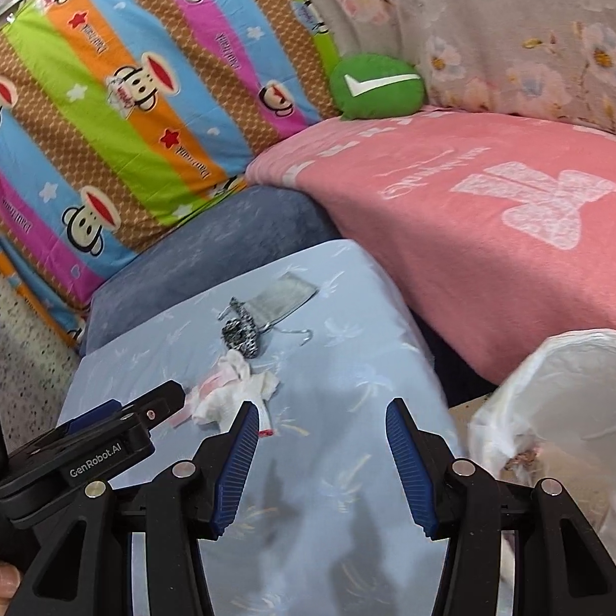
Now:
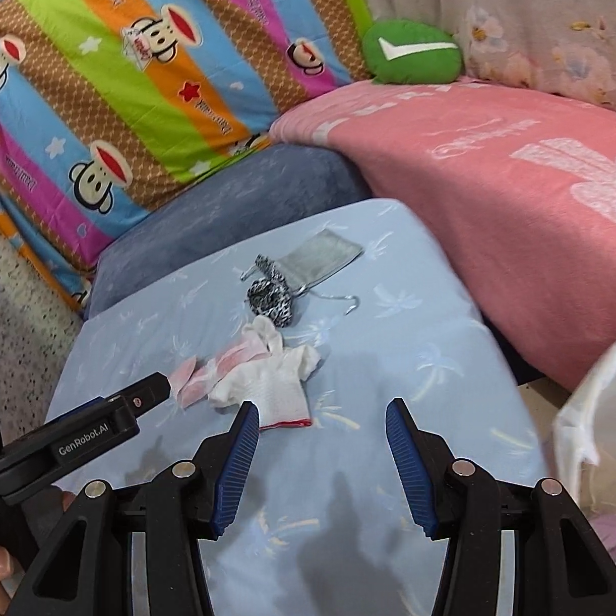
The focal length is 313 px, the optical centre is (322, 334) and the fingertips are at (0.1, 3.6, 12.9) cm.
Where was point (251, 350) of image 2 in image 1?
[225, 377]
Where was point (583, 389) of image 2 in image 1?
[498, 393]
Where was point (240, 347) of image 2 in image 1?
[216, 375]
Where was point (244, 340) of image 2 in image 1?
[219, 370]
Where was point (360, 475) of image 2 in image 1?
[310, 471]
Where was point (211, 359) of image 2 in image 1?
[195, 386]
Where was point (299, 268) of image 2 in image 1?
[265, 308]
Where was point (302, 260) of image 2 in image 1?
[268, 301]
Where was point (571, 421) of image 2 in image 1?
[483, 421]
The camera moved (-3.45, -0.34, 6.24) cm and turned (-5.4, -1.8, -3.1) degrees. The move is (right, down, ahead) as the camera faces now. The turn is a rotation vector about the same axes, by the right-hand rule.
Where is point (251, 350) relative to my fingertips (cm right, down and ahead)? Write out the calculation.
Same point in image 1: (225, 377)
Lens distortion: too large to triangulate
Depth by eye: about 27.2 cm
Right of the camera = (x - centre x) * depth / focal length = (251 - 322) * 27.2 / 313 = -6.2 cm
Down from the camera = (y - centre y) * depth / focal length = (350 - 334) * 27.2 / 313 = 1.4 cm
From the fingertips = (right, down, depth) - fingertips = (-6.2, 1.4, 27.2) - (0.1, 3.6, 12.9) = (-6.3, -2.2, 14.3) cm
Between the fingers? no
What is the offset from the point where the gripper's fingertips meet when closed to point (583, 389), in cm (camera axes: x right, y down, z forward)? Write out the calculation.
Same point in image 1: (498, 393)
Lens distortion: too large to triangulate
Depth by eye: about 15.6 cm
Right of the camera: about 17.9 cm
Down from the camera: about 3.8 cm
From the fingertips = (right, down, depth) - fingertips = (17.9, 3.8, 15.6) - (0.1, 3.6, 12.9) = (17.8, 0.2, 2.7) cm
Between the fingers? no
